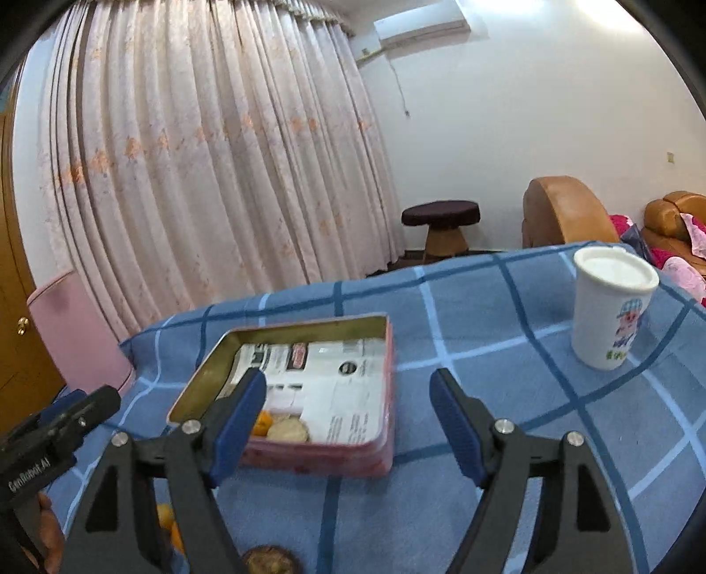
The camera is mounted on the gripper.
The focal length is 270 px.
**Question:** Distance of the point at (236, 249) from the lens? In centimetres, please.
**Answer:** 119.8 centimeters.

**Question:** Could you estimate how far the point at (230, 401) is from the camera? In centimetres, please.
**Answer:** 8.5 centimeters.

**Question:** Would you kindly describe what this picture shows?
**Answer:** A gripper with two dark fingers reaches over a blue cloth holding an open rectangular container and a white cup, with long curtains, a wall-mounted air conditioner and brown seating in the room behind.

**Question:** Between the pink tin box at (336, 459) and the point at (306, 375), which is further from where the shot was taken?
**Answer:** The point at (306, 375).

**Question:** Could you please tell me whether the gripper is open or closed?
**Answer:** It is open.

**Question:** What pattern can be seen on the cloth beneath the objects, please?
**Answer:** Crossing light and dark stripes

